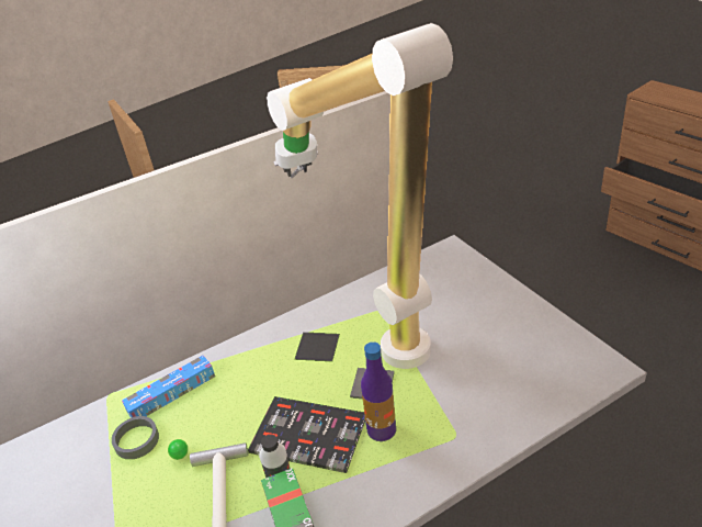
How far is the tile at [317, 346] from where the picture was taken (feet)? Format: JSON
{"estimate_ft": 5.1}

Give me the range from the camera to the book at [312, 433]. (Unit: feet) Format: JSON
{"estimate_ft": 4.4}

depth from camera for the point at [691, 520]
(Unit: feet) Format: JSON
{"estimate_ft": 6.0}

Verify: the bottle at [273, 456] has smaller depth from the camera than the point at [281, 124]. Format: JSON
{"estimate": true}

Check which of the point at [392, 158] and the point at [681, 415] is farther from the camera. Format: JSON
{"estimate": "point at [681, 415]"}

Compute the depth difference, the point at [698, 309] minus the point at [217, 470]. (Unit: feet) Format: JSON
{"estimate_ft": 3.8}

